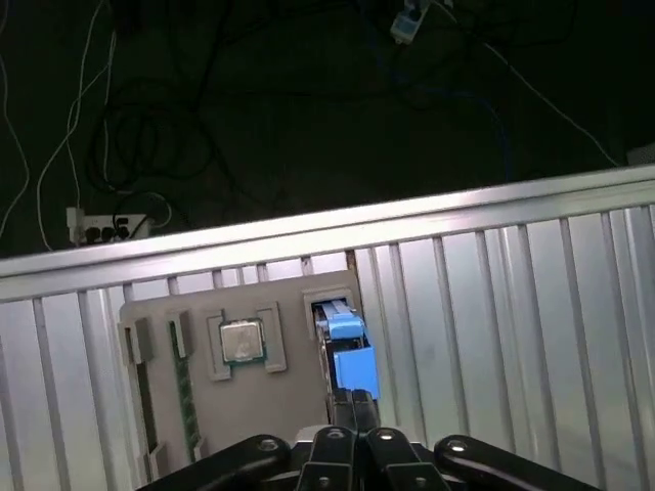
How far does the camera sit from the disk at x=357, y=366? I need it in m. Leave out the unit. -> 0.201
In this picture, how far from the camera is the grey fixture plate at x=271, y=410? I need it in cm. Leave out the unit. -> 35.0
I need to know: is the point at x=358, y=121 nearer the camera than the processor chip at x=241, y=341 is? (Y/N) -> N
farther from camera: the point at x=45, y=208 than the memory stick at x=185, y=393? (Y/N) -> Y
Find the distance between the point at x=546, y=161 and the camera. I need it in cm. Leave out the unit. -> 122.1
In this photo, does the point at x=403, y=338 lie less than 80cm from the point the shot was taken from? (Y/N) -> Y
